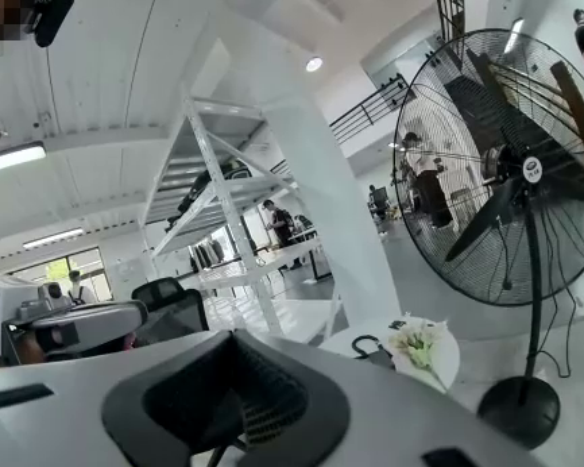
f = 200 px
Q: Given the spot at pixel 108,91 and the spot at pixel 85,142, return the one farther from the camera. Return JSON.
A: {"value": "spot at pixel 85,142"}
Q: Measure the straight-line distance from the spot at pixel 336,87 to the spot at pixel 108,91. Measure in meters. Return JSON.
A: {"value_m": 5.60}
Q: Farther one, the spot at pixel 336,87 or the spot at pixel 287,150? Return JSON.
A: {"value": "spot at pixel 336,87"}
Q: Is the spot at pixel 89,105 in excess of 0.7 m from the lens? Return JSON.
A: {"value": true}
Q: what is distance of the spot at pixel 157,95 to the camera
Measure in meters. Return JSON.
A: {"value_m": 1.49}
Q: How much distance separates the camera from the spot at pixel 246,138 (meters)? Return JSON.
A: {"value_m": 1.36}
